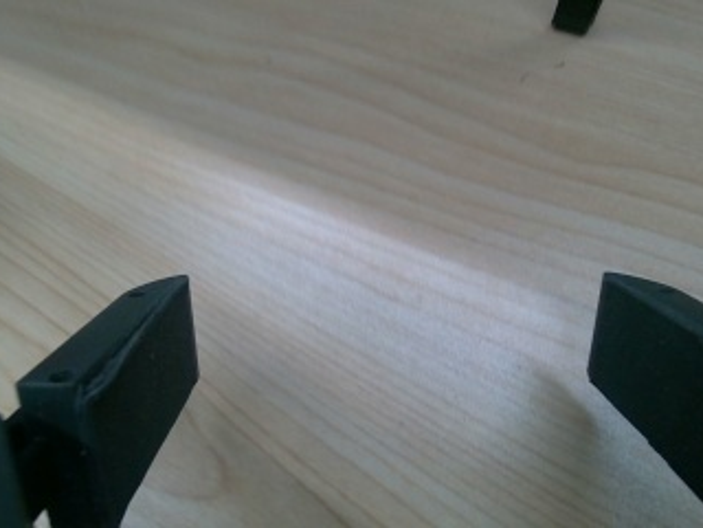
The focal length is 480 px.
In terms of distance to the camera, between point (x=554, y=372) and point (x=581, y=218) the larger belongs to point (x=581, y=218).
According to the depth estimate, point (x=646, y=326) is 81 millimetres from the camera.
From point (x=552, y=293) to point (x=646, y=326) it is 70 millimetres.
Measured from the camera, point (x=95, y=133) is 197 millimetres away.
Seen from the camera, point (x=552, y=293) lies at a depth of 149 millimetres.
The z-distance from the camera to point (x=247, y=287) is 154 millimetres.
